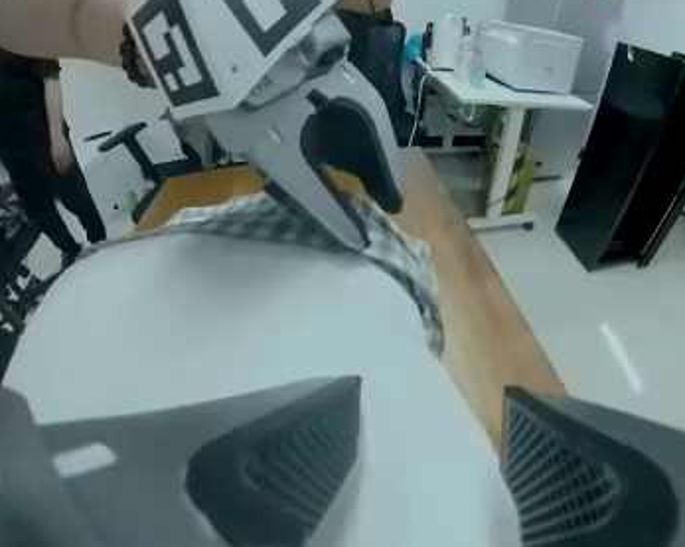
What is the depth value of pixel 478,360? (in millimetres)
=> 309 millimetres
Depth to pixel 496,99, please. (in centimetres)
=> 84.0 centimetres
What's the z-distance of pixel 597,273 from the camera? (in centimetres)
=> 108.1 centimetres
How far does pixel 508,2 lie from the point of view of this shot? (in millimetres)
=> 1206 millimetres
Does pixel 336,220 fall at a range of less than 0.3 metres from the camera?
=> yes
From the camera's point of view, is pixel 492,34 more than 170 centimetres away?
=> no
